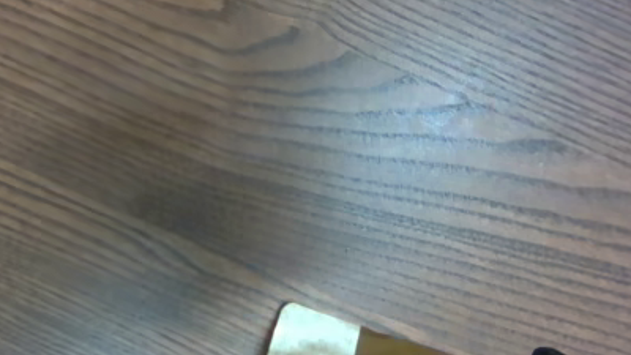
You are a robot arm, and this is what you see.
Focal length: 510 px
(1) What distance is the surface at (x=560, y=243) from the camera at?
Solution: 28.5 cm
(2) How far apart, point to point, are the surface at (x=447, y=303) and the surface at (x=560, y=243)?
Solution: 6.6 cm
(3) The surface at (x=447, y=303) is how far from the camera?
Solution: 28.3 cm
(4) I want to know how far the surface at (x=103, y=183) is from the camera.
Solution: 25.9 cm
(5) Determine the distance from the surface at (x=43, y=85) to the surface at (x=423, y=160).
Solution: 20.0 cm
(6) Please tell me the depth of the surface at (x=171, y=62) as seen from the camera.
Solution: 25.6 cm
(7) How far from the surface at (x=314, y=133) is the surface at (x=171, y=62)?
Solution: 8.2 cm
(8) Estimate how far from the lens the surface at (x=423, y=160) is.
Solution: 27.3 cm
